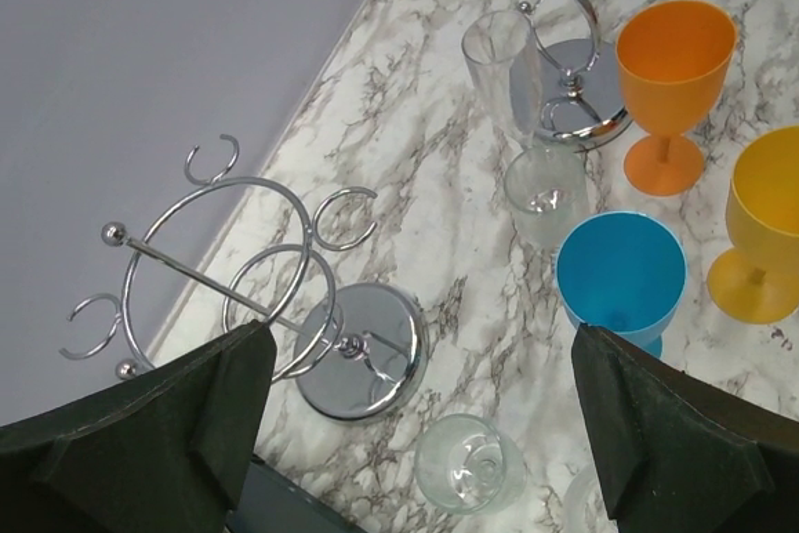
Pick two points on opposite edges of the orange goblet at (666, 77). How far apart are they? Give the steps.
Actual size ≈ 18.0 cm
Opposite edges: (638, 188), (687, 0)
Apparent size = √((687 - 638)² + (188 - 0)²) = 194 px
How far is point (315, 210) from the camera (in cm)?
66.5
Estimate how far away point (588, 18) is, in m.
0.632
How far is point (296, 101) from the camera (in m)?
0.747
